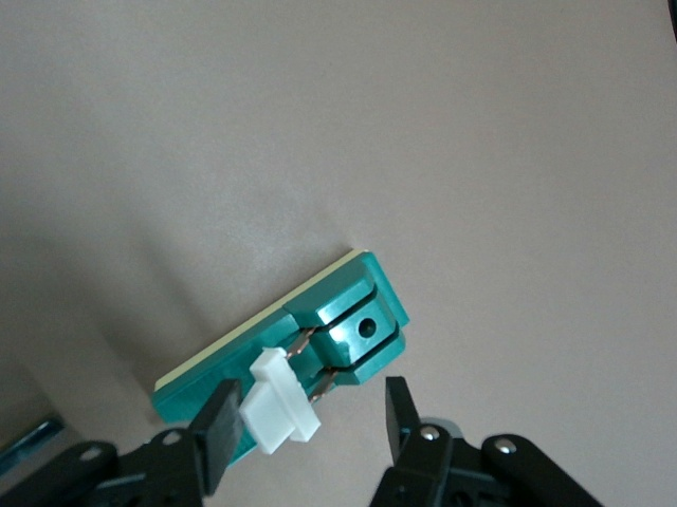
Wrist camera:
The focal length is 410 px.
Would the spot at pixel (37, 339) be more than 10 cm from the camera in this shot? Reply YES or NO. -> YES.
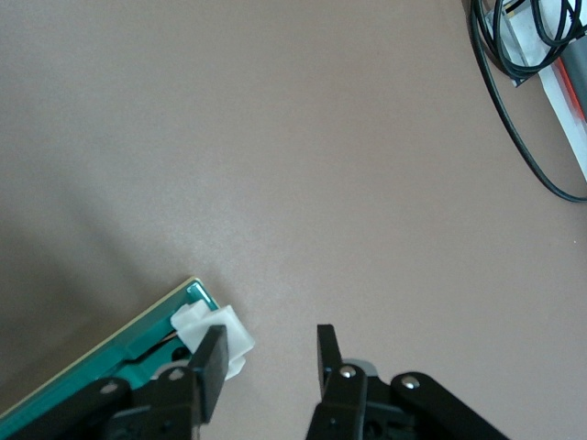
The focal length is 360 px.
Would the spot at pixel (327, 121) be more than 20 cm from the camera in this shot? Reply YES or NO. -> YES.
